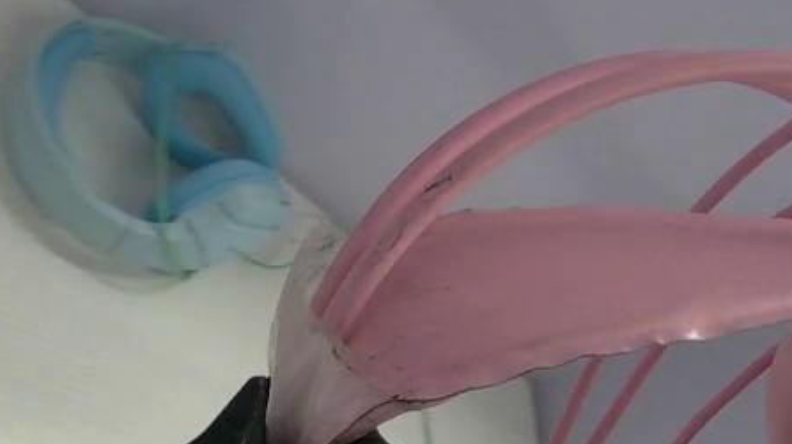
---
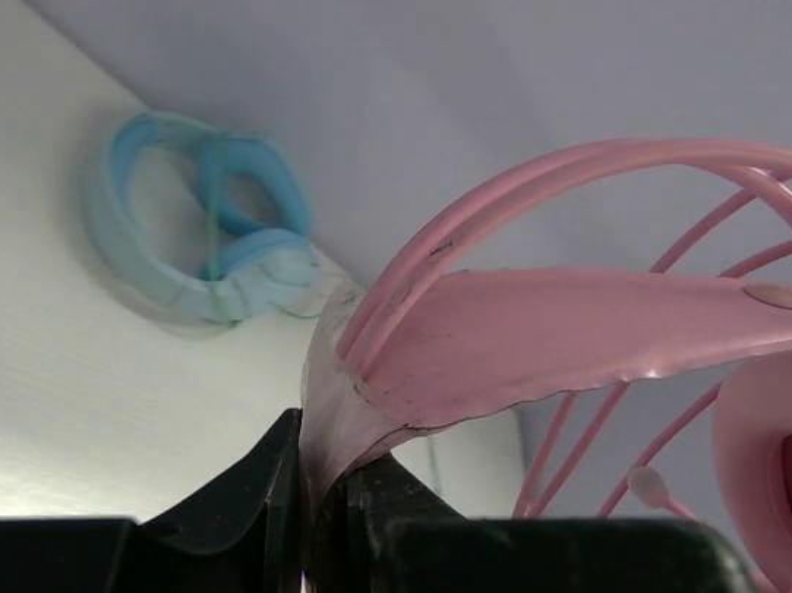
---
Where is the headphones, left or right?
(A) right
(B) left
B
